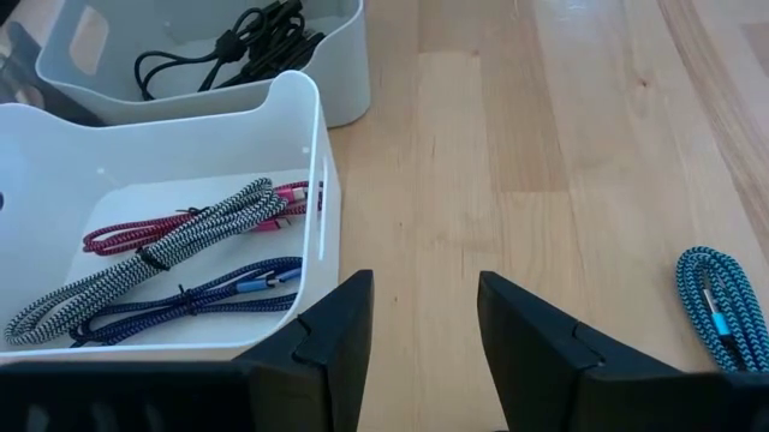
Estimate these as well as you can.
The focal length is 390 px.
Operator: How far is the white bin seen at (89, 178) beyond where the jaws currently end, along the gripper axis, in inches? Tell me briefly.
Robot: I'd say 6.0 inches.
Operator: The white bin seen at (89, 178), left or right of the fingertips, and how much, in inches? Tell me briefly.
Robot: About 8.3 inches left, I think.
